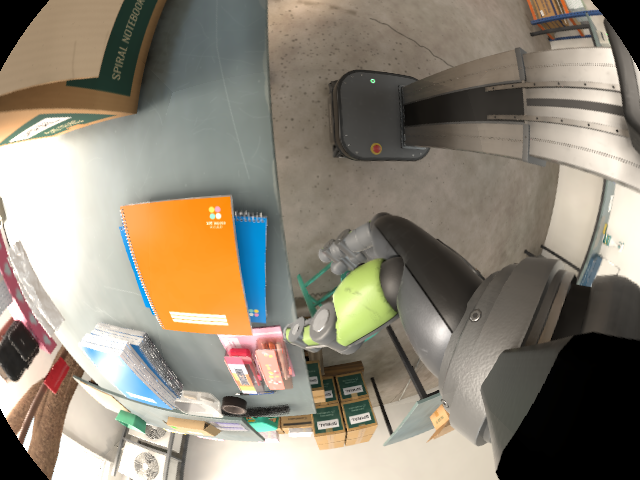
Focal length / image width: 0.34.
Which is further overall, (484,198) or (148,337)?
(484,198)

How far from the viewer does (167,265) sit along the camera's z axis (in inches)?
12.19

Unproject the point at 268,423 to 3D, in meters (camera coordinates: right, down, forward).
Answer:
(-0.430, 1.531, 1.331)

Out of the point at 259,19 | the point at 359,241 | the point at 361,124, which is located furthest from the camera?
the point at 361,124

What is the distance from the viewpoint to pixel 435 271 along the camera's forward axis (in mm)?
68

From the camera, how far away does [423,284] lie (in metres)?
0.068

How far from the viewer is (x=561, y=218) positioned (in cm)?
133.0

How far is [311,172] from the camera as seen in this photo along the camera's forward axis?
1047 mm

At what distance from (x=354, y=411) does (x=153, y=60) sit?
6.597 feet

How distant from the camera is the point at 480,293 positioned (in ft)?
0.171

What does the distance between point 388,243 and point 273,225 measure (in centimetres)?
26.4

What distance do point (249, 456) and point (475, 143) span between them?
347.9 centimetres

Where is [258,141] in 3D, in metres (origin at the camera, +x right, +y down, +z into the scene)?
(-0.089, -0.143, 0.286)

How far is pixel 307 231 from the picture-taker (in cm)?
117.1

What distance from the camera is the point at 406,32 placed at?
0.757 meters

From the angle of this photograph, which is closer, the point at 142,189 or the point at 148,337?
the point at 142,189

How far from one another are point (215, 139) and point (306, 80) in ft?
2.792

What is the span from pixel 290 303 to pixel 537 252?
287.4cm

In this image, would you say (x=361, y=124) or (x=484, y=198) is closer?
(x=361, y=124)

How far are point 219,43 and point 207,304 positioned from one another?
1.451ft

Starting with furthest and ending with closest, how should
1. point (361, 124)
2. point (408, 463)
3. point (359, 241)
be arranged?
1. point (408, 463)
2. point (361, 124)
3. point (359, 241)

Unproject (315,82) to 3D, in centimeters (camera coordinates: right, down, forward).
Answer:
(-2.2, -76.0, 86.2)

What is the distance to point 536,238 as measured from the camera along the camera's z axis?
1.539 m
